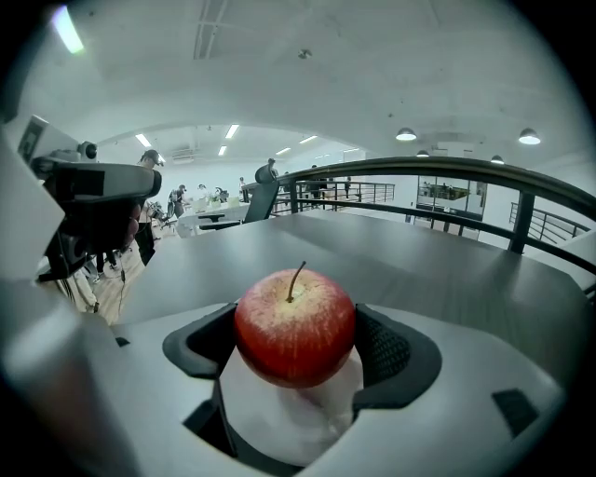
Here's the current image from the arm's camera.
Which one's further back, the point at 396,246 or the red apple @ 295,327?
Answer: point at 396,246
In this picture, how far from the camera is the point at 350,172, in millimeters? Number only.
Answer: 718
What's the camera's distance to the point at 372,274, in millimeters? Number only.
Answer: 223
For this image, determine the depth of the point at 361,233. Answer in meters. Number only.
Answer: 0.416
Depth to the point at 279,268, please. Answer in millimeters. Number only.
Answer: 264
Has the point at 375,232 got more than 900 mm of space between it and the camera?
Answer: No
